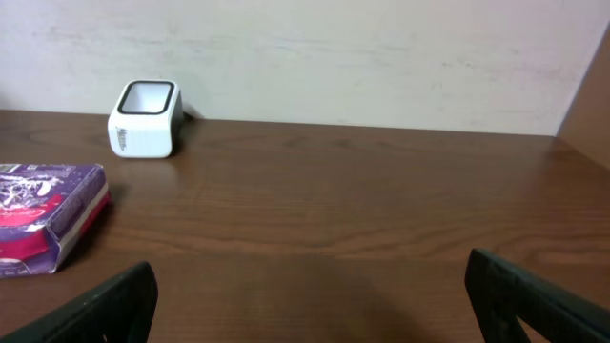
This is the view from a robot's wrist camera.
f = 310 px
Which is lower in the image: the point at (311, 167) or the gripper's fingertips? the gripper's fingertips
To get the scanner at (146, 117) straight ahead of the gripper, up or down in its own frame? down
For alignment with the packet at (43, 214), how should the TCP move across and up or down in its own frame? left by 22.8 cm; down by 7.6 cm
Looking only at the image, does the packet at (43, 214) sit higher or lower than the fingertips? higher
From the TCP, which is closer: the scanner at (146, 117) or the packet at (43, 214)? the packet
